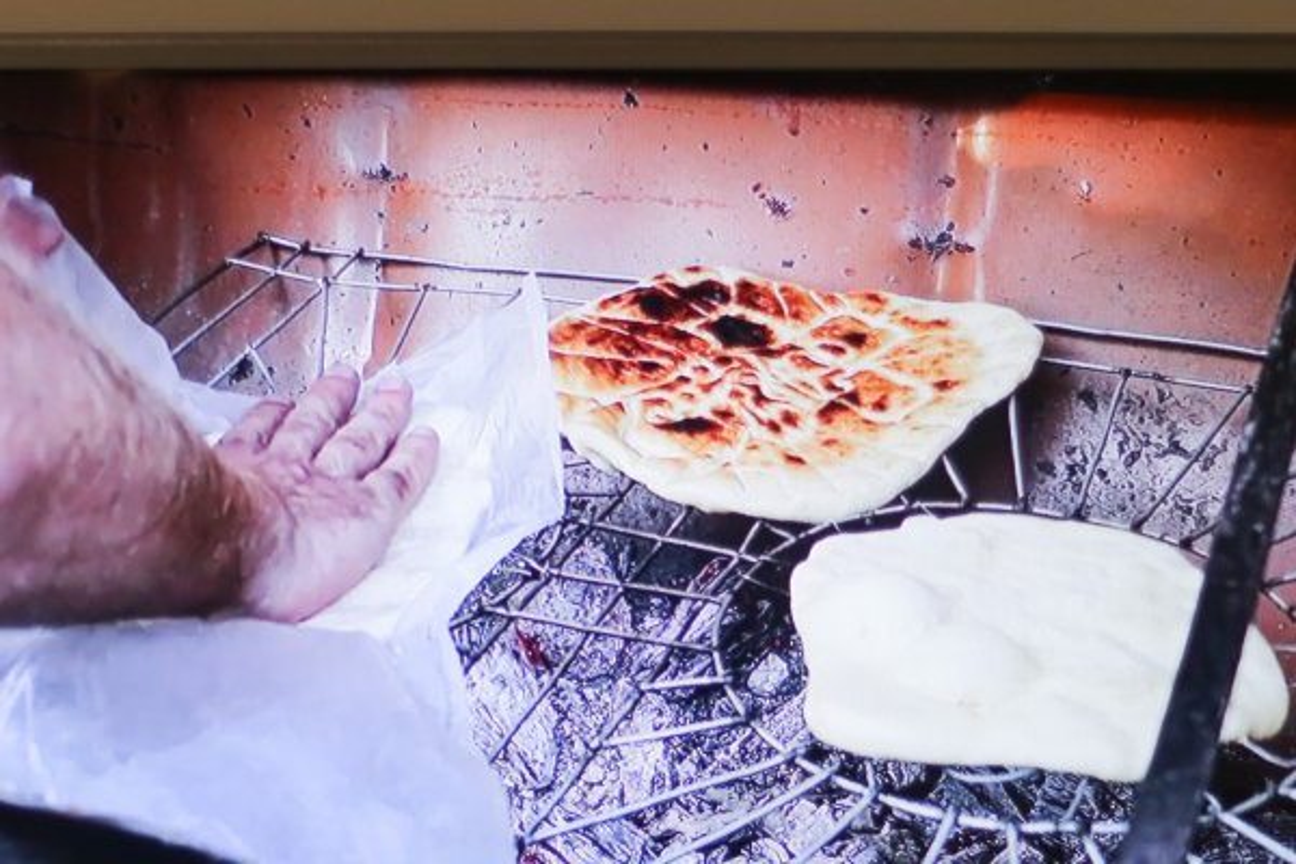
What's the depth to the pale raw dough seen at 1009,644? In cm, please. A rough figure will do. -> roughly 120 centimetres
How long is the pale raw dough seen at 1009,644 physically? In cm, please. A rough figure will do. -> roughly 26 centimetres
